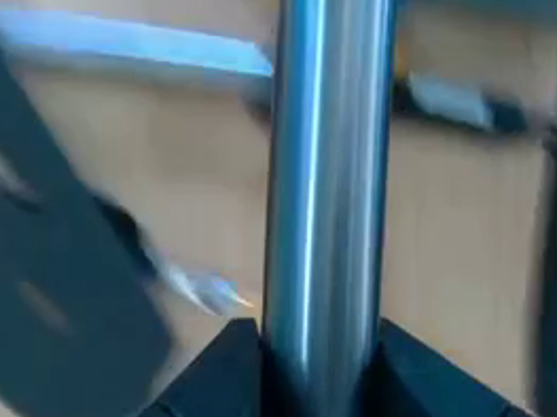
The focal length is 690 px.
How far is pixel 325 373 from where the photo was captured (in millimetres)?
87

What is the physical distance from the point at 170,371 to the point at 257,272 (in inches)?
2.07

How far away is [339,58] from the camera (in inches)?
3.56

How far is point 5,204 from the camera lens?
0.24 metres

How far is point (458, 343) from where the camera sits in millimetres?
290

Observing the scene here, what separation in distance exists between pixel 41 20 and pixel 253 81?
0.09m

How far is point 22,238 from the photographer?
24.0 cm

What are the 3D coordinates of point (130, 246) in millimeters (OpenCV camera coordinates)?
(-57, 15, 260)

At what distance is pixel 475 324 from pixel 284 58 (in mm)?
224

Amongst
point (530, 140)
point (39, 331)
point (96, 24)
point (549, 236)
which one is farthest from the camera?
point (530, 140)

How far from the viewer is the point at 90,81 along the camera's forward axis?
0.27 meters

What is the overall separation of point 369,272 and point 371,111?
0.02 metres

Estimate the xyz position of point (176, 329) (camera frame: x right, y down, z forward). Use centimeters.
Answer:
(-4.1, 4.8, 27.0)

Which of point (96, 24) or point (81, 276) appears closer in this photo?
point (81, 276)

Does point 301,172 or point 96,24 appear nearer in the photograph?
point 301,172

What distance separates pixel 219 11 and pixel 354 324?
0.22 metres

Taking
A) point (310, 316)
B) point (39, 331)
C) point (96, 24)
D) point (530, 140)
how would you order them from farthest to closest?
1. point (530, 140)
2. point (96, 24)
3. point (39, 331)
4. point (310, 316)

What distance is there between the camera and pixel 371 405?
87 millimetres

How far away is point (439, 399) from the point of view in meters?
0.08

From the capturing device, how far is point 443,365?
3.43 inches

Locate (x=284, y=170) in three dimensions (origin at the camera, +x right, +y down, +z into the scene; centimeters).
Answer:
(0.1, -0.5, 9.3)

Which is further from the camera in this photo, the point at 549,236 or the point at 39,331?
the point at 39,331

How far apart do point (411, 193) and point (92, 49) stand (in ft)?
0.47
